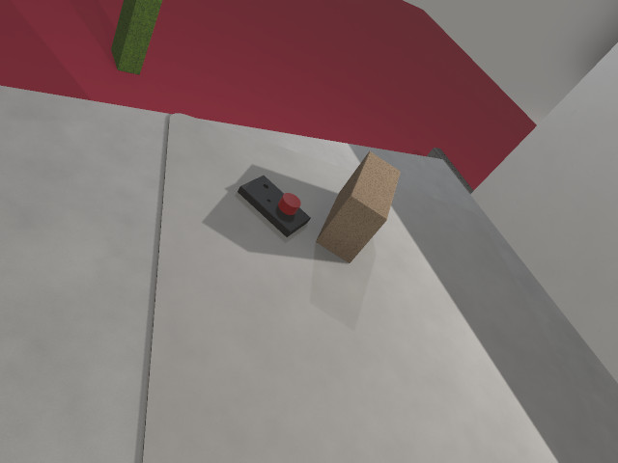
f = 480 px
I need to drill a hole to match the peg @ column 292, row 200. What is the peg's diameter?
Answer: 2.1 cm
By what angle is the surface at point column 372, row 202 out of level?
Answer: 0 degrees
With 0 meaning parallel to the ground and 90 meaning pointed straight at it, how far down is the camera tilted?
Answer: 37 degrees
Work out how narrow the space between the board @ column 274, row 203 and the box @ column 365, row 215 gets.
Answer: 1.7 cm
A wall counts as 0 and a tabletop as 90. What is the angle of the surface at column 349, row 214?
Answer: 0 degrees
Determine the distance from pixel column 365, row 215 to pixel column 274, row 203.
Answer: 9.6 cm
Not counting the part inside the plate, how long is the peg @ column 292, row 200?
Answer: 1.2 cm
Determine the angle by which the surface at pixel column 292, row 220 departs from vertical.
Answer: 90 degrees
